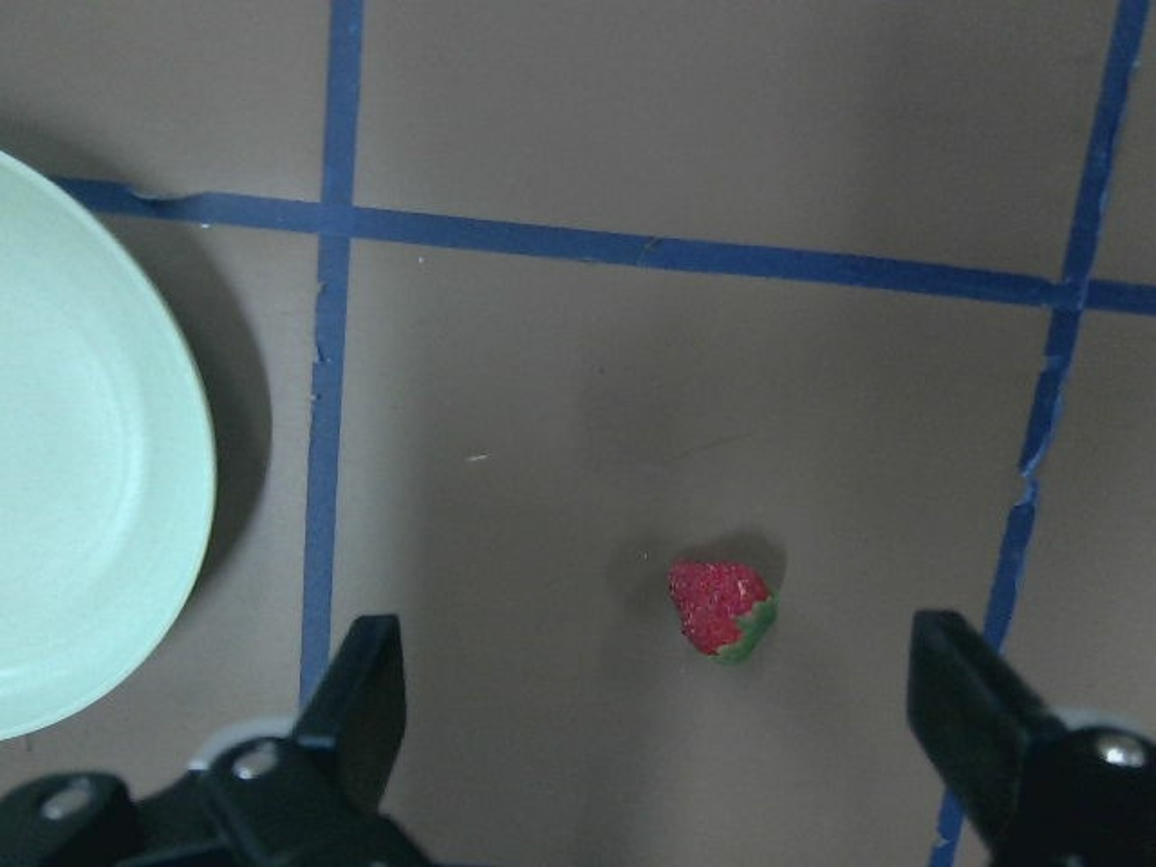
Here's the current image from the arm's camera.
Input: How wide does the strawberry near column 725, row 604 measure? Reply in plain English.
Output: The true width of the strawberry near column 725, row 604 is 1.2 inches.
